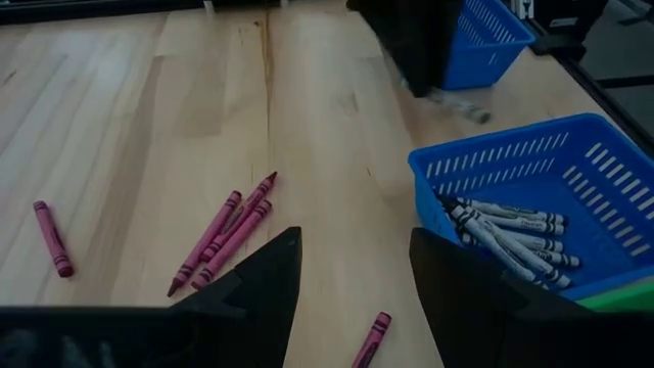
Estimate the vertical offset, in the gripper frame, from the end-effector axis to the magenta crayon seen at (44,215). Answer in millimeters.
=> Down: 56 millimeters.
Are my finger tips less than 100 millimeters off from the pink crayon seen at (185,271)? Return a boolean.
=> False
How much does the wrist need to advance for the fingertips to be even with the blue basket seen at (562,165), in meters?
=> 0.158 meters.
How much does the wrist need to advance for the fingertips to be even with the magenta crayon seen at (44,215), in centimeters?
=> 14.3 centimeters.
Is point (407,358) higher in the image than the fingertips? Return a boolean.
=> False.
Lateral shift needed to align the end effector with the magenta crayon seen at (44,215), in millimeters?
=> Left: 240 millimeters.
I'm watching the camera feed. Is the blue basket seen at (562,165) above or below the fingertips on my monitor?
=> Above.
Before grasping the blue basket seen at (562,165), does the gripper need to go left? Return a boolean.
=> False
